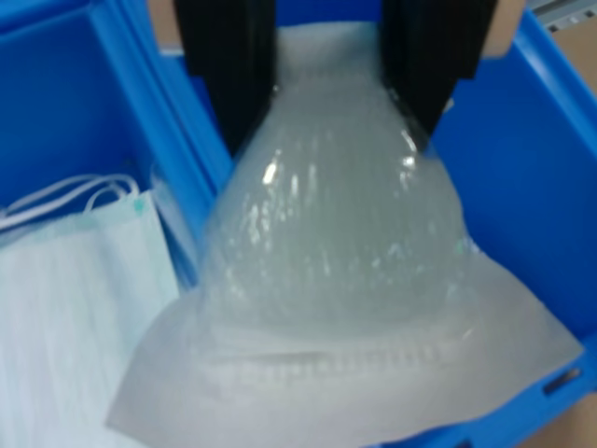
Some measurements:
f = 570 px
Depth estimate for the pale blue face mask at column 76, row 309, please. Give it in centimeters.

28.1 cm

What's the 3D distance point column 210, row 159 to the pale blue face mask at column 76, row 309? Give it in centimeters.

12.6 cm

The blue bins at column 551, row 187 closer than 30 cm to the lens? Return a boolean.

true

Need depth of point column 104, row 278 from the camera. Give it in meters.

0.289 m

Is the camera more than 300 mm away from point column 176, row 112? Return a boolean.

false

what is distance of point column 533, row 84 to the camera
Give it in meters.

0.241 m

